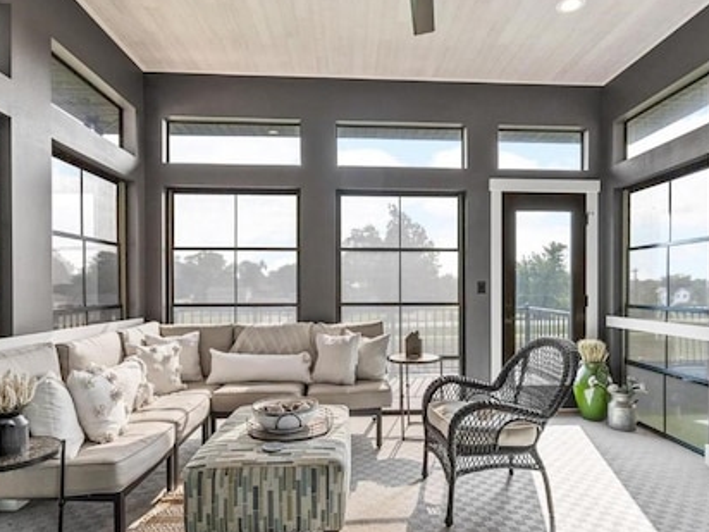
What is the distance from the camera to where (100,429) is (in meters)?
2.50

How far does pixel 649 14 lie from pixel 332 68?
2.47 metres

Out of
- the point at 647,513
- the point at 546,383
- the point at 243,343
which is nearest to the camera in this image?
the point at 647,513

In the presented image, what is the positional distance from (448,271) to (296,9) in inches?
102

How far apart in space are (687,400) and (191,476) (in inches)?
147

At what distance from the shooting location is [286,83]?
185 inches

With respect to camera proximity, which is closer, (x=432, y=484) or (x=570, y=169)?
(x=432, y=484)

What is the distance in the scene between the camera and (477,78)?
4.74 m

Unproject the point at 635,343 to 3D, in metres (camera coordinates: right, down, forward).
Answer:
(2.58, 0.72, 4.43)

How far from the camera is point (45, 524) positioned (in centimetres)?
260

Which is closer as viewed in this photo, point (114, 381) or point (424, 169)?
point (114, 381)

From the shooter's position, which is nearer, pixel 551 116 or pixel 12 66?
pixel 12 66

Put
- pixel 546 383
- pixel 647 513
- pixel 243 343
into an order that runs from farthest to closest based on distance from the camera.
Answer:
pixel 243 343 > pixel 546 383 > pixel 647 513

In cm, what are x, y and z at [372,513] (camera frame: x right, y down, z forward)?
(10, 138, 265)

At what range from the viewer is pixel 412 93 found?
15.7 ft

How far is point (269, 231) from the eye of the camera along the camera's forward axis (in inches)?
189

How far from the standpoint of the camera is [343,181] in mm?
4732

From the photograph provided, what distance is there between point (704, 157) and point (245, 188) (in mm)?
3741

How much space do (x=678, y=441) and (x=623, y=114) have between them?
288 cm

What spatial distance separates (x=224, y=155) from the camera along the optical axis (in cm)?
473

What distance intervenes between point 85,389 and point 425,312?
3.12 metres

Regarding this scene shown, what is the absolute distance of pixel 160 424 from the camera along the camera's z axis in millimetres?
2818

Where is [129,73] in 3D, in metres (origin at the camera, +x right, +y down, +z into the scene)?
(-1.91, -1.63, 4.38)
